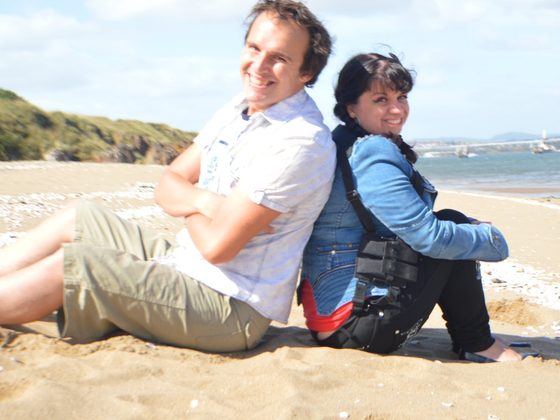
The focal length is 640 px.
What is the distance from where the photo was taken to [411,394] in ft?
8.32

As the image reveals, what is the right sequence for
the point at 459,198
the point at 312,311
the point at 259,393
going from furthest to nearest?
the point at 459,198
the point at 312,311
the point at 259,393

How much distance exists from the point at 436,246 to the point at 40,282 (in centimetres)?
164

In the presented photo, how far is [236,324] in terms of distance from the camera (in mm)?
2819

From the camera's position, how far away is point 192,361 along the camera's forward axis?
277 centimetres

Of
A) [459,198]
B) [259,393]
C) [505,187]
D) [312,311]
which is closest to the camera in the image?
[259,393]

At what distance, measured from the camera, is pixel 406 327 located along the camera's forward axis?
291cm

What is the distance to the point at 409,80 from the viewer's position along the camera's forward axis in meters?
2.87

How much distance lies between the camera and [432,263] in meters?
2.87

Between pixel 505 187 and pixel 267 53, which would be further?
pixel 505 187

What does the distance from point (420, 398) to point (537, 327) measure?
1.85 m

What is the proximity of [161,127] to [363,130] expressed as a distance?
3904cm

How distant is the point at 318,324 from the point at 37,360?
123cm

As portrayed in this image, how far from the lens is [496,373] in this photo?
2879 mm

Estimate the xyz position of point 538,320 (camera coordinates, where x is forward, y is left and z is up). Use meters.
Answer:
(4.14, -1.70, -0.73)

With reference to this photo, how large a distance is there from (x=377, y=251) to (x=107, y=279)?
114cm

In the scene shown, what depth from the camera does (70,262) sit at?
8.62 feet

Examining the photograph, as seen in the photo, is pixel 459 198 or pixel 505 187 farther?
pixel 505 187

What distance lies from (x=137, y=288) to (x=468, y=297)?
59.8 inches

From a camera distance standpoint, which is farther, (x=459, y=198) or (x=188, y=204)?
(x=459, y=198)

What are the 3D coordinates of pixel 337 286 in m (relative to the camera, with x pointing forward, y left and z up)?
(2.91, -0.26, -0.35)

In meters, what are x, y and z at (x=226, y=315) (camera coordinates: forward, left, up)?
(2.79, 0.23, -0.46)

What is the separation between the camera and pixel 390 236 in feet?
9.29
